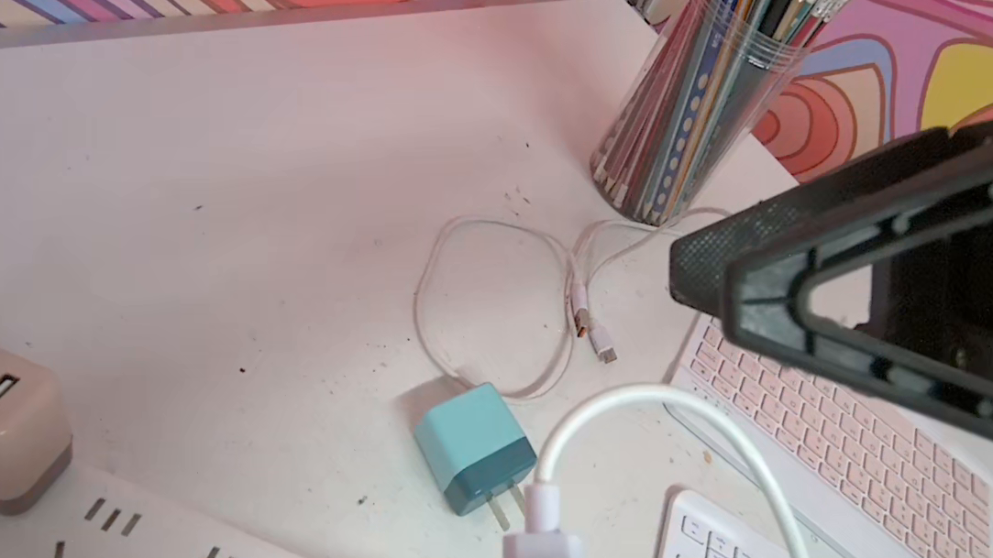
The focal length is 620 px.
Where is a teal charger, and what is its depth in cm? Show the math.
Position in the image: (473, 443)
Edges: (446, 402), (501, 493)
Size in pixels = √((501 − 446)² + (493 − 402)²) = 106 px
Real size ≈ 4.6 cm
Distance = focal length × real size ÷ size in pixels = 620 × 4.6 ÷ 106 = 26.9 cm
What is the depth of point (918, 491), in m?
0.413
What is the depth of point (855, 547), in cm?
36.6
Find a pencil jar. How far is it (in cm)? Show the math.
Position in the image: (718, 72)
Edges: (617, 210), (759, 7)
Size in pixels = √((759 − 617)² + (210 − 7)²) = 248 px
Real size ≈ 15.3 cm
Distance = focal length × real size ÷ size in pixels = 620 × 15.3 ÷ 248 = 38.2 cm
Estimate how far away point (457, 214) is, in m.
0.388
